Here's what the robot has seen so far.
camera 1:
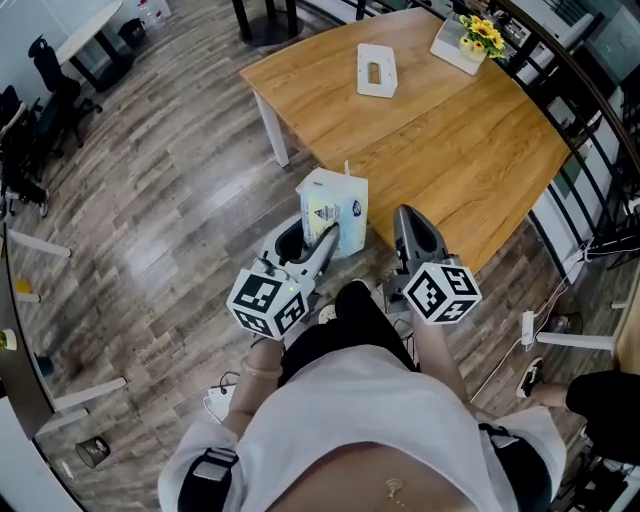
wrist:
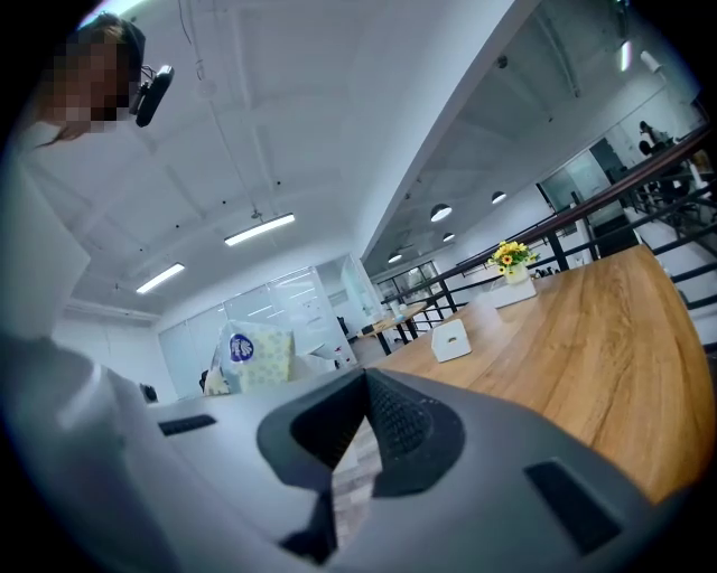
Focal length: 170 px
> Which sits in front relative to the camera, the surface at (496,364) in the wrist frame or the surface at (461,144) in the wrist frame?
The surface at (496,364) in the wrist frame.
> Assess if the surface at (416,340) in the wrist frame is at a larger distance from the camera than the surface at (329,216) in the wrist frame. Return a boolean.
False
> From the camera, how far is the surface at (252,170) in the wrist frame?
2.18 metres.
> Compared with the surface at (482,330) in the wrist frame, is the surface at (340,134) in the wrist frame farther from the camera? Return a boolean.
True
